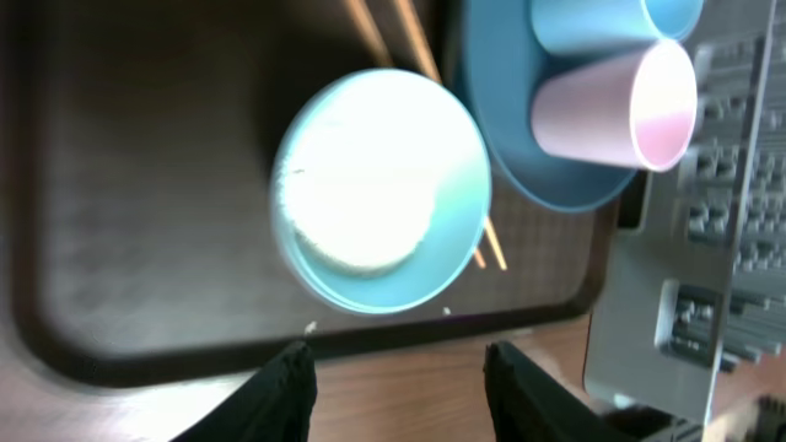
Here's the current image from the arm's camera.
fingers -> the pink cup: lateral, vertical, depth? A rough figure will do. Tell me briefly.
Looks like 5 inches to the right, 1 inch up and 6 inches forward.
